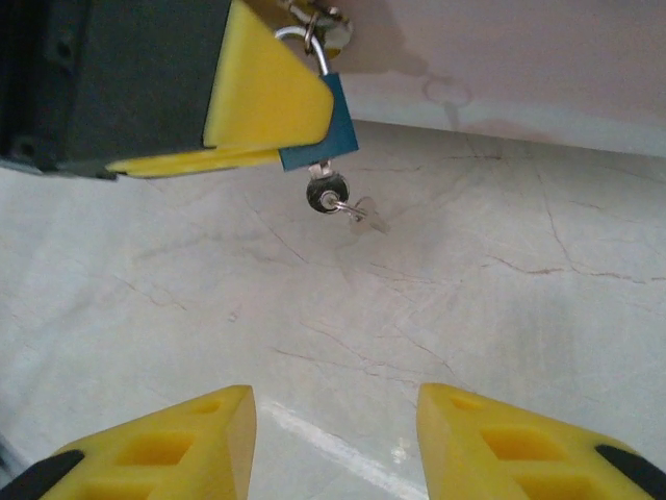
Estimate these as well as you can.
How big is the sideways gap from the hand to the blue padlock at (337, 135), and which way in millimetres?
1 millimeter right.
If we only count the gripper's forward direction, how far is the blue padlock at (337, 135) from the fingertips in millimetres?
57 millimeters.
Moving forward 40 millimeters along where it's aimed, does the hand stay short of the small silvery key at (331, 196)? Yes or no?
Yes.
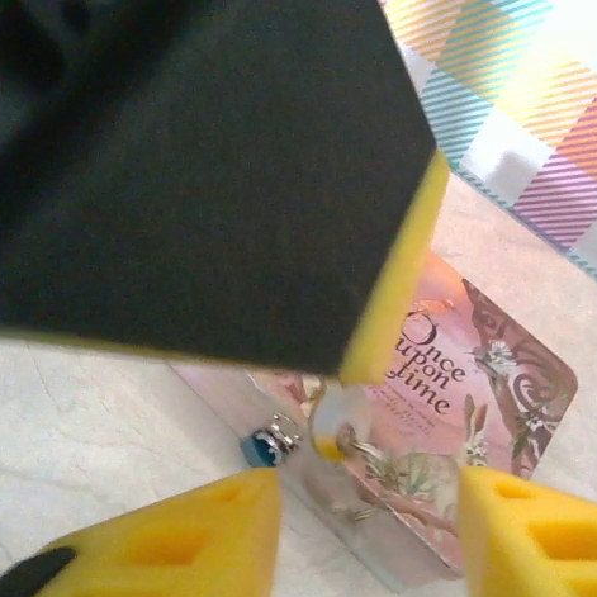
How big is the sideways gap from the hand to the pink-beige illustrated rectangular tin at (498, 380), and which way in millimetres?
90 millimeters right.
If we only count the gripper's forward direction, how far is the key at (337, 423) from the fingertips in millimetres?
149 millimeters.
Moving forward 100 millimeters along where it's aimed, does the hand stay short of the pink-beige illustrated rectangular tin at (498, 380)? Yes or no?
Yes.
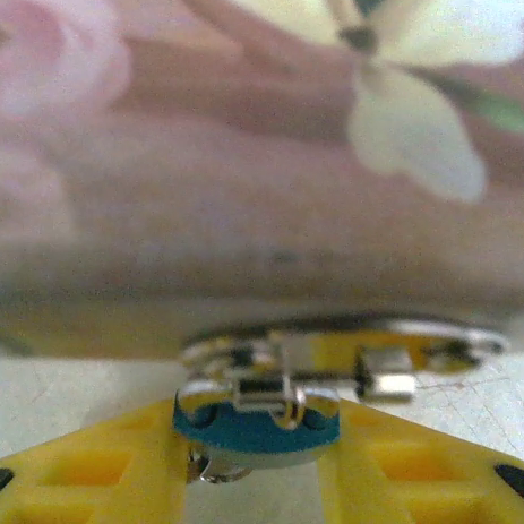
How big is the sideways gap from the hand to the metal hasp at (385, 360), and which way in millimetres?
14 millimeters right.
